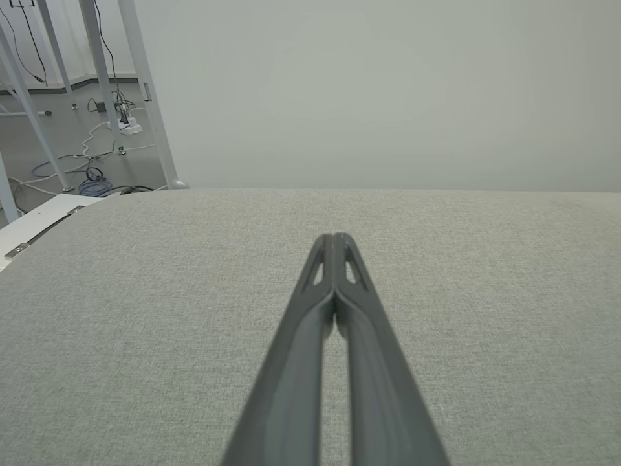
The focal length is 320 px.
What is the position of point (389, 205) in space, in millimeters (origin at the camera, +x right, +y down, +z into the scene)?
(105, -37, 413)

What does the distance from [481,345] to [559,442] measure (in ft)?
0.24

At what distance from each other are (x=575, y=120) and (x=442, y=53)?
1.025ft

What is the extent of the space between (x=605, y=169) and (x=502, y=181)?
221mm

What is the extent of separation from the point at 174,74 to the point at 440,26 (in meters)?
0.49

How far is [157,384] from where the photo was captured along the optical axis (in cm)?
22.7

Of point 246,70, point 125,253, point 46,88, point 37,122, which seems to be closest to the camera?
point 125,253

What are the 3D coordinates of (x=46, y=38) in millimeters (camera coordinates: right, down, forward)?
(-1810, -1330, 2070)

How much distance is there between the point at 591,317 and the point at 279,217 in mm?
323

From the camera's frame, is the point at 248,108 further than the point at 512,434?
Yes

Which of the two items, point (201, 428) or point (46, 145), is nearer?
point (201, 428)

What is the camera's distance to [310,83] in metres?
0.59

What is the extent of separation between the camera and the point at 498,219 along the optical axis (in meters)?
0.38

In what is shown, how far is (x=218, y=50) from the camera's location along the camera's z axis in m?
0.56

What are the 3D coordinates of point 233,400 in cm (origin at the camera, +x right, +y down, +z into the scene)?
(-5.2, 11.4, 21.7)

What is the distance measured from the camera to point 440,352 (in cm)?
23.7

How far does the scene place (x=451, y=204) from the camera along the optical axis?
0.42m

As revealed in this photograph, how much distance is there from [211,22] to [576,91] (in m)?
0.69

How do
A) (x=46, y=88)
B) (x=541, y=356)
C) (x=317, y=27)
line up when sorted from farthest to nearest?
(x=46, y=88)
(x=317, y=27)
(x=541, y=356)

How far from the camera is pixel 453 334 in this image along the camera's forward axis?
247mm

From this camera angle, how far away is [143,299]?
0.947 feet

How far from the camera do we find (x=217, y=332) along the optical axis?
0.847ft

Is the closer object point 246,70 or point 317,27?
point 317,27
